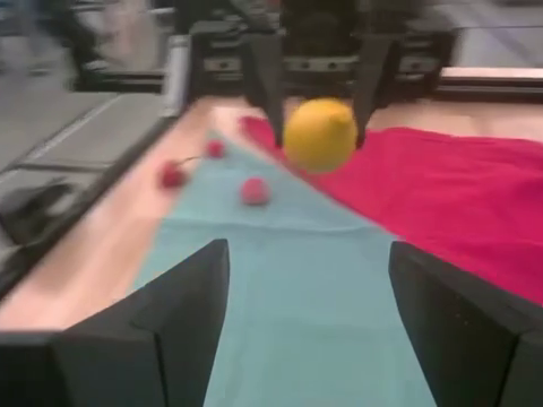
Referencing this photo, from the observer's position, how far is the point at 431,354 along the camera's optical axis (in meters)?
0.085

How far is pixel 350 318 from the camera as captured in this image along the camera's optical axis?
0.281m

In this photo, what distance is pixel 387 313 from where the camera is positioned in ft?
0.928

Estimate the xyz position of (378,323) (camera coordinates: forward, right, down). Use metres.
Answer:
(0.276, 0.081, 0.091)

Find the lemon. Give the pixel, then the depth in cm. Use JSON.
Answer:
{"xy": [320, 133], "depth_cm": 20.7}

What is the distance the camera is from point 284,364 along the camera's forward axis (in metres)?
0.253

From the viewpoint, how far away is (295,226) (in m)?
0.375

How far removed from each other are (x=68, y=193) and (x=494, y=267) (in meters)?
0.445

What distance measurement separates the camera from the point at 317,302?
29.6 cm

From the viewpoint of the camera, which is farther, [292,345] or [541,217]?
[541,217]

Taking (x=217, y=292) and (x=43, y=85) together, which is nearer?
(x=217, y=292)

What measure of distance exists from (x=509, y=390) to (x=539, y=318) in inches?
0.52

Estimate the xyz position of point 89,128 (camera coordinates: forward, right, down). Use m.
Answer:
(2.645, -1.306, -0.542)

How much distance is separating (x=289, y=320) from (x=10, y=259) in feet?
0.886

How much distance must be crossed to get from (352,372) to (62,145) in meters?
2.671

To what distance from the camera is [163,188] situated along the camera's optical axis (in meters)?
0.452

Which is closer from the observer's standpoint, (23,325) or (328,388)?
(328,388)

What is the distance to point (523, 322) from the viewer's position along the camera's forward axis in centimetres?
6.1
